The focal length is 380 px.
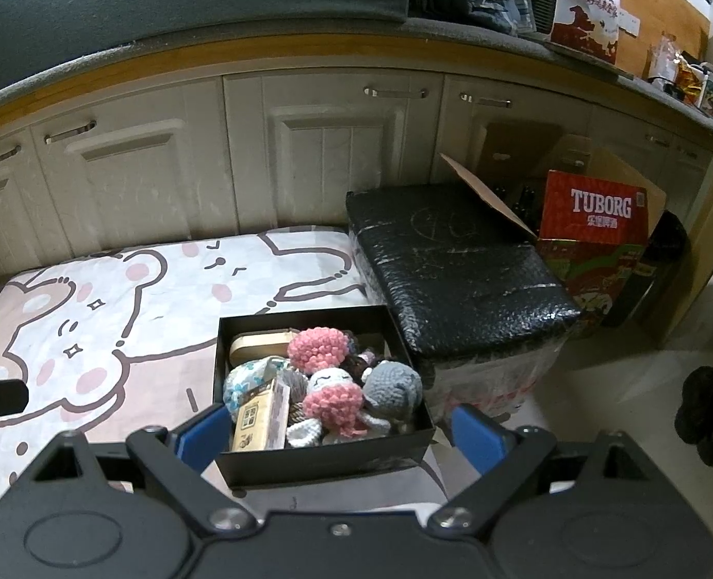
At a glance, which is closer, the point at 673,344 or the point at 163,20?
the point at 163,20

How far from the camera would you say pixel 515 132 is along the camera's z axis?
636 millimetres

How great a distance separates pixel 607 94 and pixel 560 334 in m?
0.542

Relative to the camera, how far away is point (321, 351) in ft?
1.195

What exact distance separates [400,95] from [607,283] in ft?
1.670

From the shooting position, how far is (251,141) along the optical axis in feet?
1.865

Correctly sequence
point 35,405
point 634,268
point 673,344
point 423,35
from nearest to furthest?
1. point 35,405
2. point 423,35
3. point 634,268
4. point 673,344

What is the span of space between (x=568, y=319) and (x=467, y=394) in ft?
0.534

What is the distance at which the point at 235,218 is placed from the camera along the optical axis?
65.3 centimetres

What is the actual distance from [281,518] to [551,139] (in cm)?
79.2

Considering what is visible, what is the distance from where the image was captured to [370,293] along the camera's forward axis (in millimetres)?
533

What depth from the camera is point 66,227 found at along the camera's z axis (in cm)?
56.3

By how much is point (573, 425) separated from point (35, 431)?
839 millimetres

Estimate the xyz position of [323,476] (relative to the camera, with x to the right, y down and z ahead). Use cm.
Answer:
(-3.1, 17.8, 33.4)

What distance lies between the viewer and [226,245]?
2.081ft

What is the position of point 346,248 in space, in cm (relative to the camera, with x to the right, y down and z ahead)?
(-1.7, -7.0, 65.2)

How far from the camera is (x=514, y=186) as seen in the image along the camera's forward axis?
0.701 meters

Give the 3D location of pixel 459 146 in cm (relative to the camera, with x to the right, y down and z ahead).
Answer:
(18.7, -26.1, 64.8)

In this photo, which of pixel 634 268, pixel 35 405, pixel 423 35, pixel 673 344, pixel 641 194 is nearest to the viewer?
pixel 35 405

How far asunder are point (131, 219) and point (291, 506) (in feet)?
1.823

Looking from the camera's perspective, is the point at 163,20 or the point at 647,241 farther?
the point at 647,241

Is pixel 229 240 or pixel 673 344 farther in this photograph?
pixel 673 344

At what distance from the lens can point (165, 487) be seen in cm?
6.0
